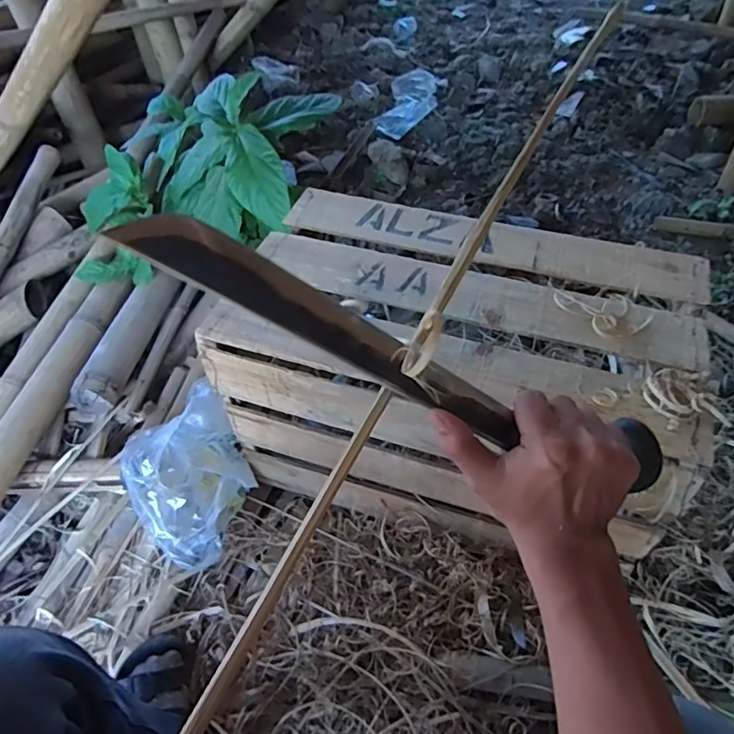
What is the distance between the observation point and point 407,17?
89.62 inches

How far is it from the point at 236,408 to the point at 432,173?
1.079m

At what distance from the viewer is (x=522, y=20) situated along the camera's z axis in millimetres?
2320

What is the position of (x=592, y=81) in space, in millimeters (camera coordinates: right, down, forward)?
(749, -948, 1794)

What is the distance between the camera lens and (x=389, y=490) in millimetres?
818

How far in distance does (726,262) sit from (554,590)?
1228 millimetres

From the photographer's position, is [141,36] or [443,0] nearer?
[141,36]

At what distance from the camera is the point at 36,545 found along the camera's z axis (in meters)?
0.912

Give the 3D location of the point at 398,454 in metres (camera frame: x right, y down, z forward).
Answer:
(0.040, 0.112, 0.689)

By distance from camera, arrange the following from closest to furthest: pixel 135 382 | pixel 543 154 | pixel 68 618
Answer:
1. pixel 68 618
2. pixel 135 382
3. pixel 543 154

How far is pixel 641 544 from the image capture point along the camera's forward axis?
0.651 metres

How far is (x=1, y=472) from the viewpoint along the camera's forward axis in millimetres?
854

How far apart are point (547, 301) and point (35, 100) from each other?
3.122 ft

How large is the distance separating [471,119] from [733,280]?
0.933 meters

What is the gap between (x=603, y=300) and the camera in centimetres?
66.8

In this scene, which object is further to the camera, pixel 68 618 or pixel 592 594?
pixel 68 618

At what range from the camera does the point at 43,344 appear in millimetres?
1022

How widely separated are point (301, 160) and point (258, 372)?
1.150 metres

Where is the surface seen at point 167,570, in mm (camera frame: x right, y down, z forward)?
(-301, 307, 811)

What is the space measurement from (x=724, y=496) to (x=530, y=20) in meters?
2.275

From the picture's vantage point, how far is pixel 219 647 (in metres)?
0.739

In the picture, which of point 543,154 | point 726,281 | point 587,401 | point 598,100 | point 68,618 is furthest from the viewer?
point 598,100

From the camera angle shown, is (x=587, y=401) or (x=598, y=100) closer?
(x=587, y=401)
